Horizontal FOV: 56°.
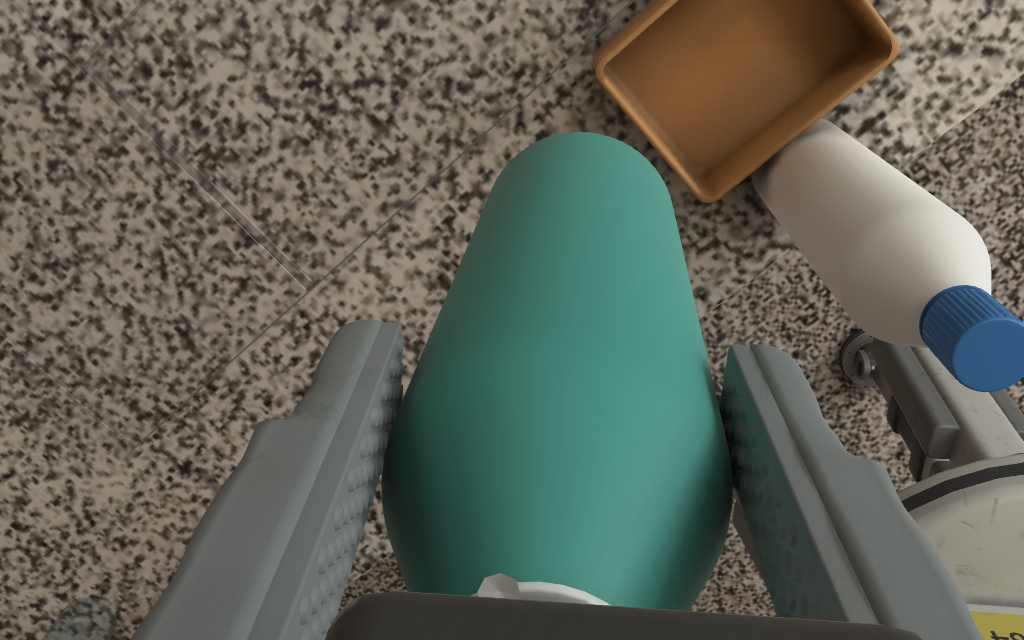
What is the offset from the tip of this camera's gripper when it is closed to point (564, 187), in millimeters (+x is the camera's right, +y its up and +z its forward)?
(3, 40, 51)

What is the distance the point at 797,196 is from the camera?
50.8 cm

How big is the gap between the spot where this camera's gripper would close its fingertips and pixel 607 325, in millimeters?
24

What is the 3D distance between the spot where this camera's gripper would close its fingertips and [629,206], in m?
0.06

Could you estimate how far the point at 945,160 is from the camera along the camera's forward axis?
139.3 cm

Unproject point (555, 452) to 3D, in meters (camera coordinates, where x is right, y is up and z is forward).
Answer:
(0.006, -0.017, 0.126)

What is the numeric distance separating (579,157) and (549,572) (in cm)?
15.0

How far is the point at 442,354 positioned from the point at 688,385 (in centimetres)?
3.8

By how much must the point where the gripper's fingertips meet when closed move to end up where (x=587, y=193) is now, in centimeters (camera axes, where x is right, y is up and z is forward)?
(0.8, 3.8, 4.6)

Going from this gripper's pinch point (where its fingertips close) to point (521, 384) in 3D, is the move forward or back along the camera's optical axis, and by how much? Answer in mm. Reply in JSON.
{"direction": "back", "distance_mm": 34}

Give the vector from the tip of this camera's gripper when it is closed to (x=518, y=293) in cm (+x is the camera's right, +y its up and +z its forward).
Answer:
(-0.8, 1.4, -0.9)

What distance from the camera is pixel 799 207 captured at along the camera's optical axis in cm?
50.0

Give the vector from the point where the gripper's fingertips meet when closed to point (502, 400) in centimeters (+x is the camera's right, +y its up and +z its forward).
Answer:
(-1.0, -0.1, -3.5)

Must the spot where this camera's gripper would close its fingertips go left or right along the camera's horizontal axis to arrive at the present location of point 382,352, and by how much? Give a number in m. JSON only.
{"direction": "left", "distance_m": 0.029}

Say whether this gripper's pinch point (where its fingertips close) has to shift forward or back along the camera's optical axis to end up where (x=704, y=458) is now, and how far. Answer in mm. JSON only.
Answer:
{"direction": "back", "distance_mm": 30}

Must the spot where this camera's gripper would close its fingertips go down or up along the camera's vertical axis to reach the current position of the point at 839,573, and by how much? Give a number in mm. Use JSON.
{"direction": "down", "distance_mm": 18}

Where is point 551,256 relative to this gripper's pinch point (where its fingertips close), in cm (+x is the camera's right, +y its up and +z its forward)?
(-0.2, 2.1, 0.6)

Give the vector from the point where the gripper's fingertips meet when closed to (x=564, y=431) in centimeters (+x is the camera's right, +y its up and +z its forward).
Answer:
(-0.2, -0.5, -4.0)

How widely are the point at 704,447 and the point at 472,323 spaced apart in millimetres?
42

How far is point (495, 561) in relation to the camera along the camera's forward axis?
0.381 ft
